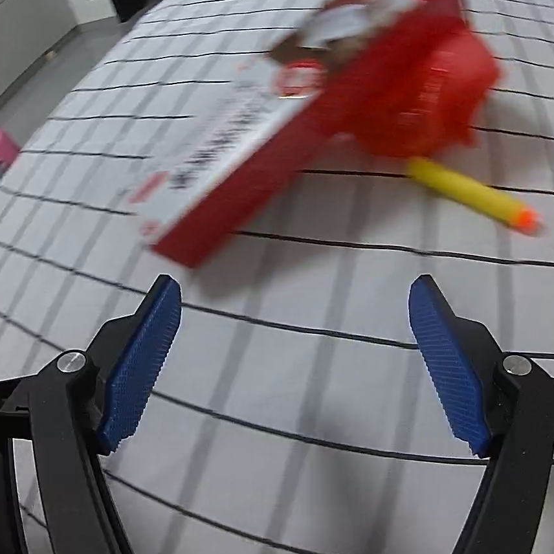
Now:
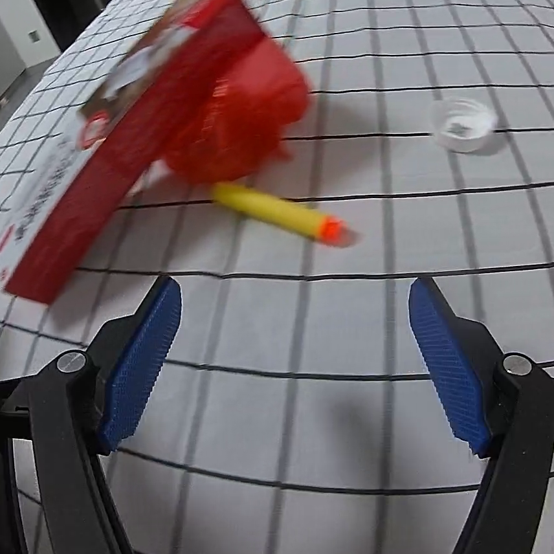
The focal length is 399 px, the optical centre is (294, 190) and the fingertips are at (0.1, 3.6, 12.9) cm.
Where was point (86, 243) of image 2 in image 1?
[255, 203]
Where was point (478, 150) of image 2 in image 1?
out of view
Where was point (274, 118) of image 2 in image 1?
[468, 104]
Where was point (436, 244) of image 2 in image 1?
out of view
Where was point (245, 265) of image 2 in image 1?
[446, 244]
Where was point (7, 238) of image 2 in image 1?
[153, 186]
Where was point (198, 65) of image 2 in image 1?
[416, 34]
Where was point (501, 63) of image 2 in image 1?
out of view
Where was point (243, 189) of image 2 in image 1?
[441, 168]
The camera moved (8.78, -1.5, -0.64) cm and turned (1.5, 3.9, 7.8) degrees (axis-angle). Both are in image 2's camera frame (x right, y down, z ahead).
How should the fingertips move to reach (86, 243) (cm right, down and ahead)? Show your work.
In image 1: (255, 203)
Lens distortion: too large to triangulate
Depth ~ 20.0 cm
Right of the camera ~ -11.7 cm
Down from the camera ~ 3.0 cm
Offset = (right, down, depth) - fingertips = (-11.7, 3.0, 20.0) - (0.1, 3.6, 12.9) = (-11.8, -0.6, 7.1) cm
Between the fingers? no
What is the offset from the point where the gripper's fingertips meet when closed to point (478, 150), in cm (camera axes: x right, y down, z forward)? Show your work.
In image 1: out of view, so can't triangulate
Depth ~ 21.0 cm
Right of the camera ~ 10.5 cm
Down from the camera ~ -2.3 cm
Offset = (right, down, depth) - fingertips = (10.5, -2.3, 21.0) - (0.1, 3.6, 12.9) = (10.4, -5.9, 8.1) cm
Between the fingers? no
